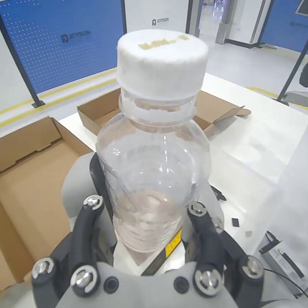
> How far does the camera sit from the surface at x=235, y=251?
3.0in.
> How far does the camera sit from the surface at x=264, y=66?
120.3in.
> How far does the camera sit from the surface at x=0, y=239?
9.2in.
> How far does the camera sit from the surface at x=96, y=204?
3.5in.
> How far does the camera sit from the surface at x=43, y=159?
16.4in.
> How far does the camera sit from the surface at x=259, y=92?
92.5in.
